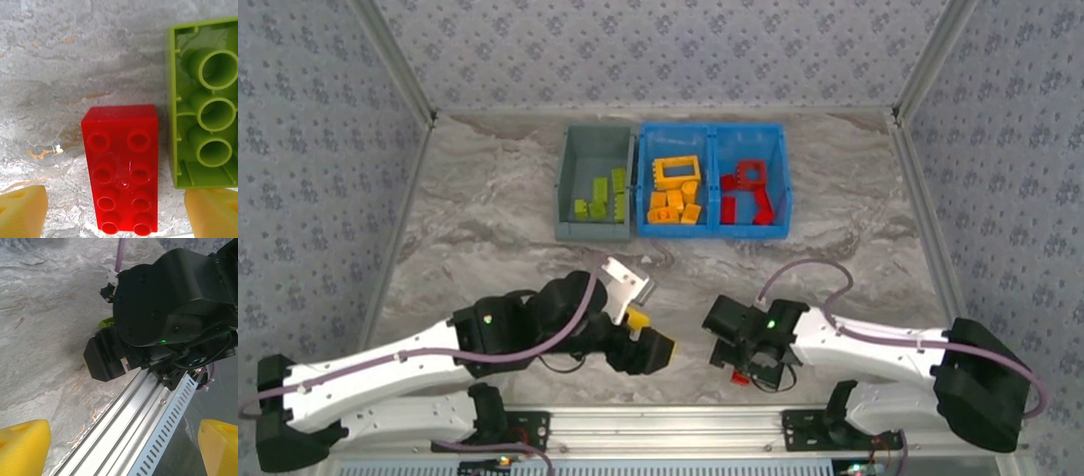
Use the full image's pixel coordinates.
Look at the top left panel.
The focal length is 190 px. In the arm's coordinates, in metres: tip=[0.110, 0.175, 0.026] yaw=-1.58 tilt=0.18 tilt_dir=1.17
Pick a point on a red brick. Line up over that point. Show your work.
Red brick: pixel (120, 163)
Where the gripper would land: (116, 192)
Error right in the picture ≈ 0.003 m
Error up in the picture ≈ 0.017 m
Picture right, in the arm's axes = (cos(yaw), sin(yaw)) = (cos(-1.58), sin(-1.58)) = (-0.009, -1.000)
Picture up, in the arm's axes = (-sin(yaw), cos(yaw)) = (1.000, -0.009)
Move = error right * picture right + error up * picture up = 0.003 * (-0.009, -1.000) + 0.017 * (1.000, -0.009) = (0.017, -0.003) m
Target = tip + move = (0.110, 0.175) + (0.017, -0.003) = (0.127, 0.172) m
Length of the move = sqrt(0.017^2 + (-0.003)^2) = 0.017 m
Lined up already (within 0.02 m)? 0.017 < 0.02, so yes
